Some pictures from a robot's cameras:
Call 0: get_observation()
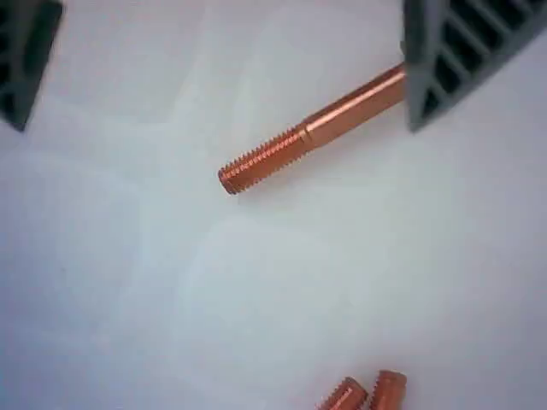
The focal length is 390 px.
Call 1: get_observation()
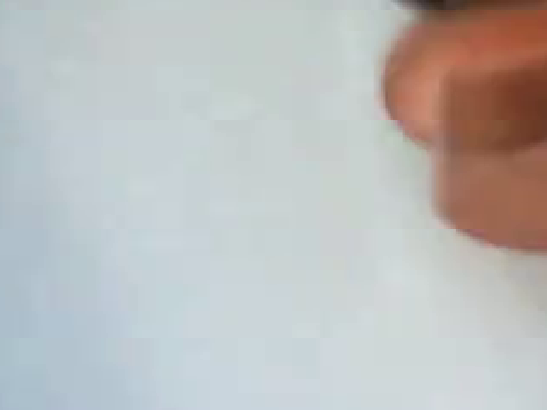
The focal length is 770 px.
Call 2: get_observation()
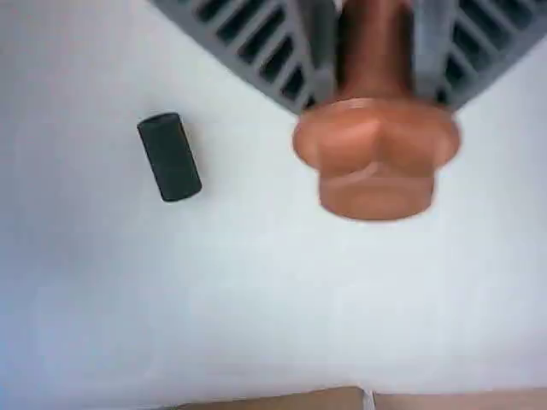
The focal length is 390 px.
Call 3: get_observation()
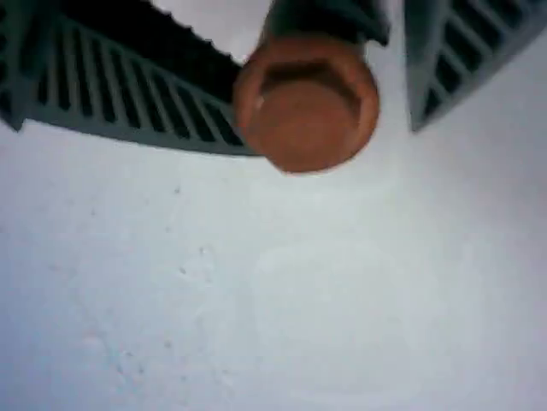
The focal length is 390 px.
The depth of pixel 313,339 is 23.9 cm.
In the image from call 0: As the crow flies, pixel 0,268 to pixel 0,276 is 0.3 cm.
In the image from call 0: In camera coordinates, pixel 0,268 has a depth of 15.9 cm.
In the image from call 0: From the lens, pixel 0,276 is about 15.9 cm away.
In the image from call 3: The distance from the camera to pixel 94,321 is 20.9 cm.
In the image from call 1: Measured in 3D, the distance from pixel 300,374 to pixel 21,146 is 6.7 cm.
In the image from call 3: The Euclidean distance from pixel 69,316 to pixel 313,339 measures 13.9 cm.
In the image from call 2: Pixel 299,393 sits 31.5 cm from the camera.
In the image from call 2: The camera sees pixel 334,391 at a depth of 31.0 cm.
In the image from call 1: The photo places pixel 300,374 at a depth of 15.2 cm.
